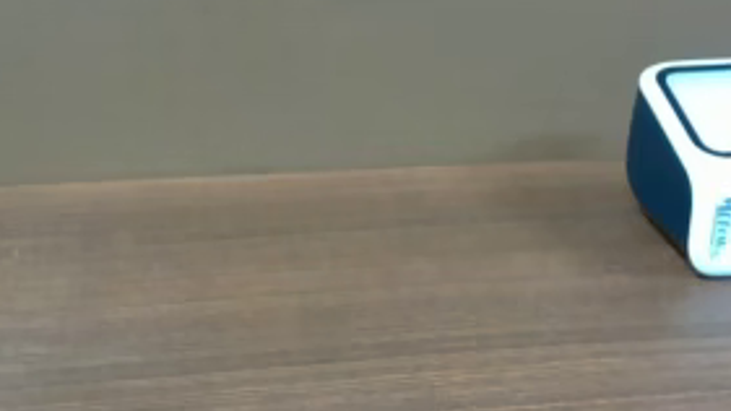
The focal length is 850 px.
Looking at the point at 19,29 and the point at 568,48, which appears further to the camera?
the point at 568,48

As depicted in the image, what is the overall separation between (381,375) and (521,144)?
0.283 m

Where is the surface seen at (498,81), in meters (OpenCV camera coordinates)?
(0.091, -0.085, 0.618)

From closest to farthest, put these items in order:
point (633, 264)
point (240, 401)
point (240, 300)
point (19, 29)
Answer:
1. point (240, 401)
2. point (240, 300)
3. point (633, 264)
4. point (19, 29)

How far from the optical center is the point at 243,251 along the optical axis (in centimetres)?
52.2

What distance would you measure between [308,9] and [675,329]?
309 mm

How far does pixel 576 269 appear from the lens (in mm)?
501

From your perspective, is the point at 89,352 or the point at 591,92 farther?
the point at 591,92

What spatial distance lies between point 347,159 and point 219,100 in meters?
0.103

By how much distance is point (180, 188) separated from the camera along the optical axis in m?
0.607

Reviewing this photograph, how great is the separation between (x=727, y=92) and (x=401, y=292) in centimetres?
22.9

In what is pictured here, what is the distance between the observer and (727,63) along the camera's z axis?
1.811 ft

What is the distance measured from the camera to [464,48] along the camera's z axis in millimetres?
605

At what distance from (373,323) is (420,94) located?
221 mm

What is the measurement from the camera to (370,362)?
41.8 centimetres

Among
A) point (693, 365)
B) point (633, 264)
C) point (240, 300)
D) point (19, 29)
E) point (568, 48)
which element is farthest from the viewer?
point (568, 48)

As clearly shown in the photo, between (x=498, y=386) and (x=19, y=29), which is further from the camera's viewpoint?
(x=19, y=29)

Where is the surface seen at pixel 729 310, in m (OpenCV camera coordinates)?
(0.189, 0.056, 0.462)

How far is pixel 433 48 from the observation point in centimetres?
60.3

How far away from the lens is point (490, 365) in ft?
1.368

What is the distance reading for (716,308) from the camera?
464 millimetres

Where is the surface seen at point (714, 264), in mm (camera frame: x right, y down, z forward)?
(190, 34, 487)

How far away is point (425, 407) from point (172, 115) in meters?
0.317
